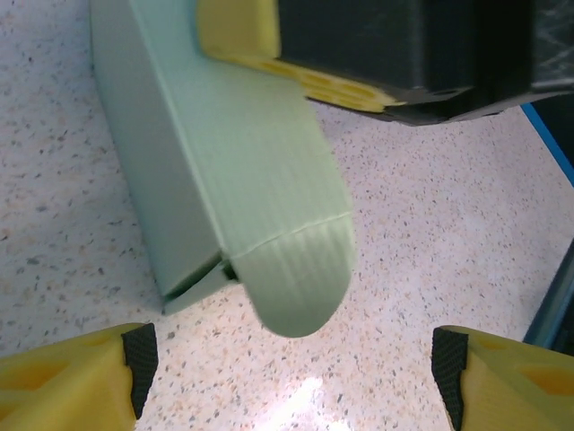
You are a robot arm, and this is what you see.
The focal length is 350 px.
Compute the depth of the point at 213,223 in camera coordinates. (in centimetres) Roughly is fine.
The camera is 10 centimetres from the point at 213,223.

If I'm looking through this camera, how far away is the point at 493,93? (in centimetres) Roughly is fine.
The camera is 8 centimetres from the point at 493,93.

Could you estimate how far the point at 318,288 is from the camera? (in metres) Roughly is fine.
0.10 metres.

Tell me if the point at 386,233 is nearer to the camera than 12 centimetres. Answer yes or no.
No.

